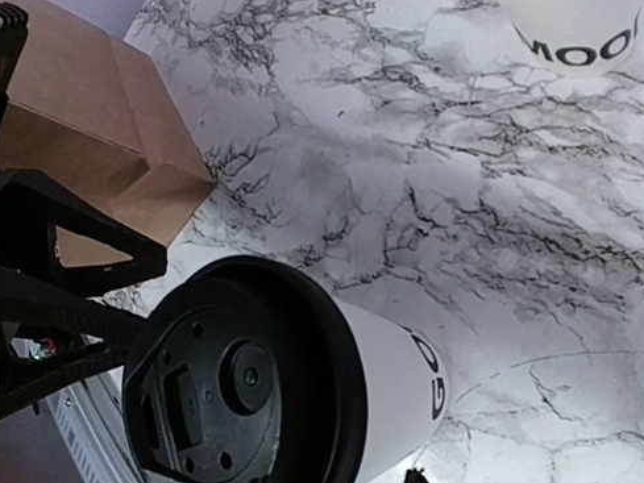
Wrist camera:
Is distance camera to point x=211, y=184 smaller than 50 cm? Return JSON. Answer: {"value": true}
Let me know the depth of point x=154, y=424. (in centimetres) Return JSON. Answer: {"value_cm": 13}
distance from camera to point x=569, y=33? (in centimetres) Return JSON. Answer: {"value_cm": 16}
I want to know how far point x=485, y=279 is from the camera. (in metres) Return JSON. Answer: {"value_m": 0.20}
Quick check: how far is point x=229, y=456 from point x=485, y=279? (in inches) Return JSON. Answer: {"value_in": 6}
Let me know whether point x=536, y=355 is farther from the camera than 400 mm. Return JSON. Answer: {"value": false}
